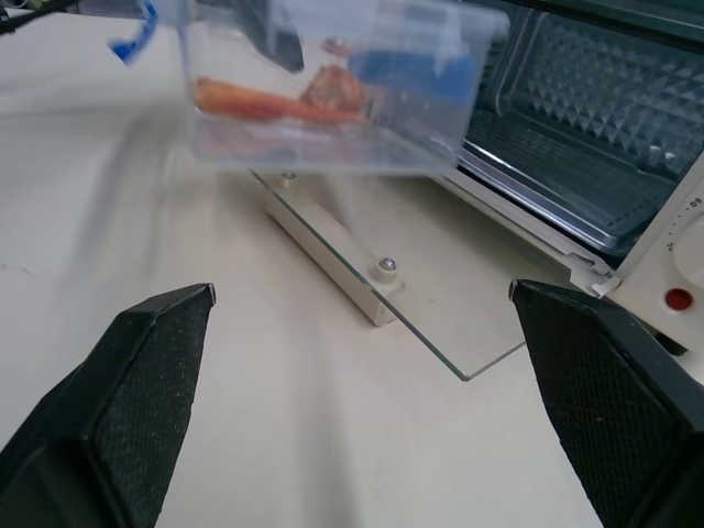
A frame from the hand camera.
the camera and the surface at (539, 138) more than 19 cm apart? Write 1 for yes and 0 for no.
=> 1
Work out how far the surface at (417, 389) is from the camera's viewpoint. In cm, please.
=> Close to 20.9 cm.
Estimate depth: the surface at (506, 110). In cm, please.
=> Roughly 48.7 cm from the viewpoint.
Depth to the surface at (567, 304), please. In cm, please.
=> Looks like 8.1 cm.
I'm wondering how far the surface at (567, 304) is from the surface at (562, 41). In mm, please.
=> It's about 447 mm.
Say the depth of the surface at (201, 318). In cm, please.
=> 9.5 cm or so.
